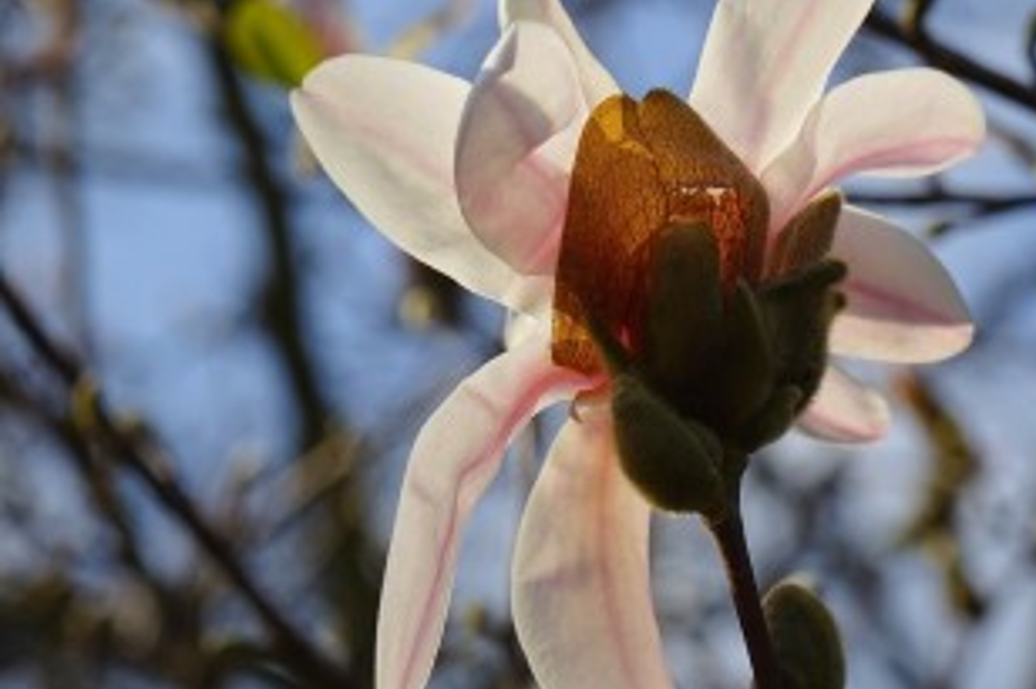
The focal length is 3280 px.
Please tell me the depth of the pink-tinged petal at (445, 512) as seen from the camera. Give it in cm. Roughly is fine. Number only.

34

i need the depth for the magnolia flower at (583, 270)
Give it in cm. Roughly is fine. Number only.

35

Find the depth of the green leaf bud at (684, 307). Give it in cm. Roughly is fine. Number only.

33

Give me the depth of the pointed bud at (795, 341). Give it in cm. Roughly is fine. Number only.

34

How far is the point at (694, 290) from where the picture was taken? Give it in cm. Roughly is fine. Number only.

33

